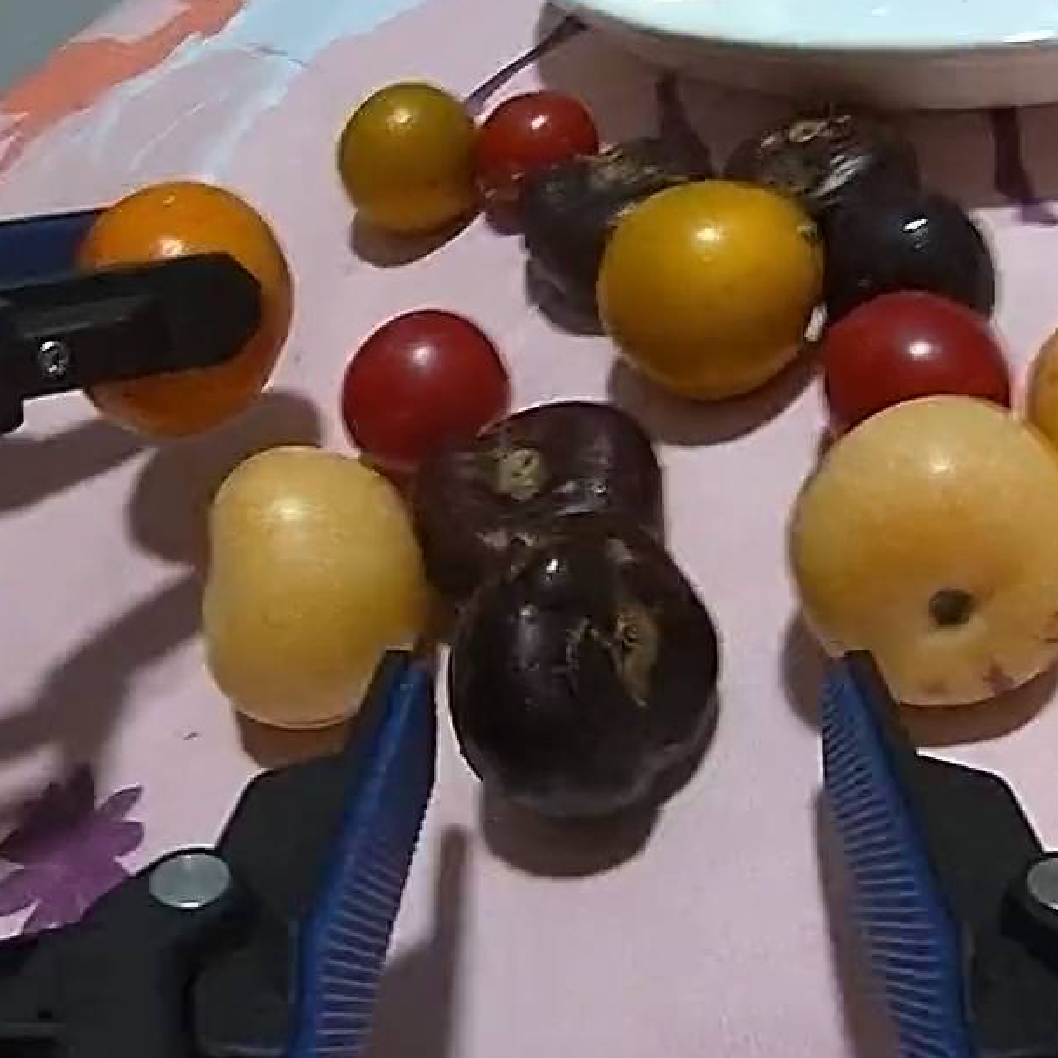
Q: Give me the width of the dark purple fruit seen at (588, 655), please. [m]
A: Roughly 0.035 metres
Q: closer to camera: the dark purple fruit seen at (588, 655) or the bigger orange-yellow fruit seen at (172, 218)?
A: The dark purple fruit
